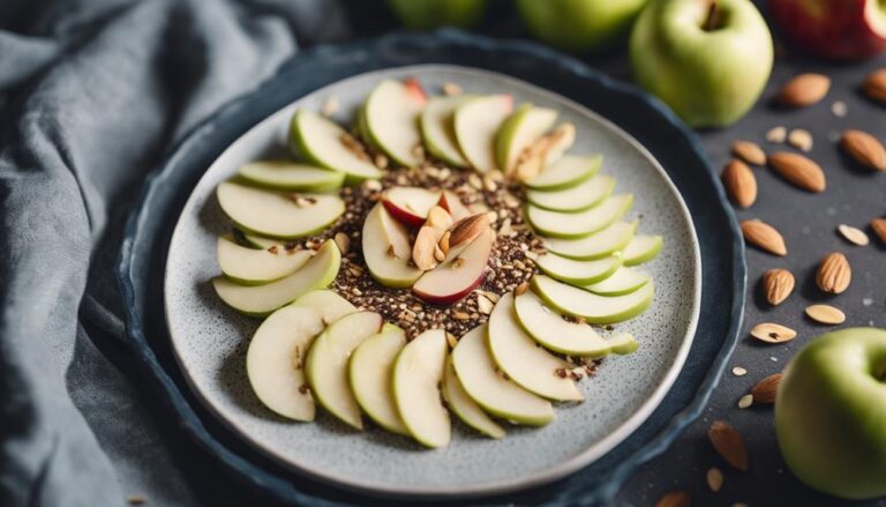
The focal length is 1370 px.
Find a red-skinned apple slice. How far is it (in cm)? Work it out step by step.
Location: (456, 273)
Edge pixels: (422, 299), (492, 243)
Apparent size = sqrt((492 - 422)**2 + (299 - 243)**2) = 90 px
Physical size ~ 3.9 cm
Distance from the camera = focal length * physical size / apparent size = 1370 * 3.9 / 90 = 59.4 cm
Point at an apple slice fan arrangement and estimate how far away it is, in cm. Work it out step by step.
Location: (432, 263)
Edge pixels: (220, 267), (657, 253)
Apparent size = sqrt((657 - 220)**2 + (267 - 253)**2) = 437 px
Physical size ~ 19.3 cm
Distance from the camera = focal length * physical size / apparent size = 1370 * 19.3 / 437 = 60.5 cm
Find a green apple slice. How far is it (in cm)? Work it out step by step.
Location: (283, 285)
Edge pixels: (227, 304), (340, 262)
Apparent size = sqrt((340 - 227)**2 + (304 - 262)**2) = 121 px
Physical size ~ 5.3 cm
Distance from the camera = focal length * physical size / apparent size = 1370 * 5.3 / 121 = 60.0 cm
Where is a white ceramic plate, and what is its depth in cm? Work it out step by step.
Location: (465, 453)
Edge pixels: (170, 333), (696, 314)
Apparent size = sqrt((696 - 170)**2 + (333 - 314)**2) = 526 px
Physical size ~ 22.1 cm
Distance from the camera = focal length * physical size / apparent size = 1370 * 22.1 / 526 = 57.6 cm
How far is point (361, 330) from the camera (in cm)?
57.3
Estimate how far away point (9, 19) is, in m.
0.731
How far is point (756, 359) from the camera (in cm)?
59.7
